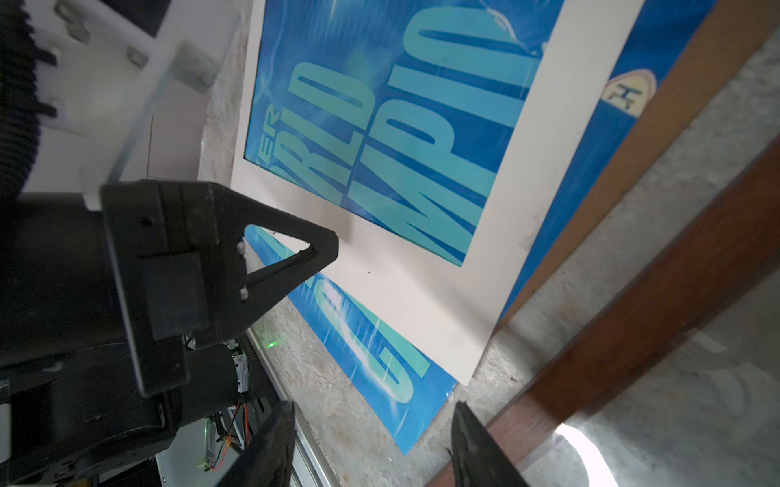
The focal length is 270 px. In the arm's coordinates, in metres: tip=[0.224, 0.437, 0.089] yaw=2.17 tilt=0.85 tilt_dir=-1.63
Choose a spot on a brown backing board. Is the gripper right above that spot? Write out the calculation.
Brown backing board: pixel (667, 120)
Going straight down, the gripper lands at: (456, 366)
Offset right in the image: about 0.077 m
Offset up in the image: about 0.094 m
Image right, in the arm's axes = (cos(yaw), sin(yaw)) = (cos(2.17), sin(2.17)) = (-0.564, 0.826)
Image up, in the arm's axes = (-sin(yaw), cos(yaw)) = (-0.826, -0.564)
Move = offset right * image right + offset up * image up = 0.077 * (-0.564, 0.826) + 0.094 * (-0.826, -0.564) = (-0.121, 0.011) m
Goal = tip + move = (0.224, 0.437) + (-0.121, 0.011) = (0.103, 0.448) m
Length of the move = sqrt((-0.121)^2 + 0.011^2) = 0.121 m
Lined up (within 0.02 m)? 0.121 >= 0.02, so no
